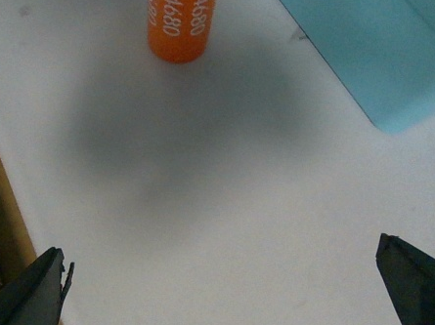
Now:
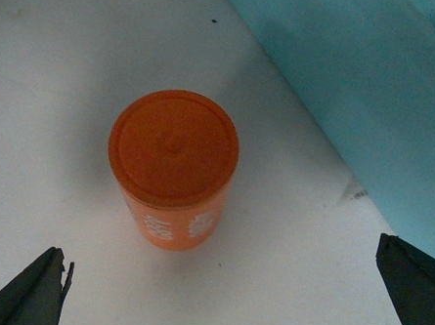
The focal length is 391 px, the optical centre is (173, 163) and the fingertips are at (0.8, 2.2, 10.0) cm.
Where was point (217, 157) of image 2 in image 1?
out of view
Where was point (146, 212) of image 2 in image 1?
out of view
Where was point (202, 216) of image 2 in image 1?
[201, 2]
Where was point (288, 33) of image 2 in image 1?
out of view
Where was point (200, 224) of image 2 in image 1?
[198, 17]
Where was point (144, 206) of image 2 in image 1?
out of view
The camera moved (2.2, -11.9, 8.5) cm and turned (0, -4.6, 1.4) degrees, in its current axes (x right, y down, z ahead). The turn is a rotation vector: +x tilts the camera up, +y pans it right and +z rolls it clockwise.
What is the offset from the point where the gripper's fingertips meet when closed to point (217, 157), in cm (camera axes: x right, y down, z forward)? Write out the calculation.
Same point in image 1: out of view, so can't triangulate
Depth by eye ≈ 13.4 cm
Right of the camera = (x - centre x) × depth / focal length = (217 - 173) × 13.4 / 391 = 1.5 cm
Down from the camera = (y - centre y) × depth / focal length = (157 - 163) × 13.4 / 391 = -0.2 cm
From the fingertips = (right, down, depth) - fingertips = (1.5, -0.2, 13.4) - (0.8, 2.2, 10.0) = (0.7, -2.4, 3.4) cm
Between the fingers? no
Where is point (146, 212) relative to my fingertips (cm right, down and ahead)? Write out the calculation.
Same point in image 1: out of view, so can't triangulate
Depth by eye ≈ 13.9 cm
Right of the camera = (x - centre x) × depth / focal length = (146 - 173) × 13.9 / 391 = -1.0 cm
Down from the camera = (y - centre y) × depth / focal length = (212 - 163) × 13.9 / 391 = 1.7 cm
From the fingertips = (right, down, depth) - fingertips = (-1.0, 1.7, 13.9) - (0.8, 2.2, 10.0) = (-1.8, -0.5, 3.9) cm
Between the fingers? no
